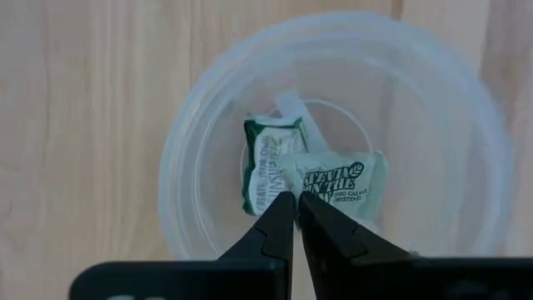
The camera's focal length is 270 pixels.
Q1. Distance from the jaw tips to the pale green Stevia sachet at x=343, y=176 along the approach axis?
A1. 0.6 in

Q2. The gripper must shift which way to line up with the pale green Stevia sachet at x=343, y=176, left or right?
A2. Right

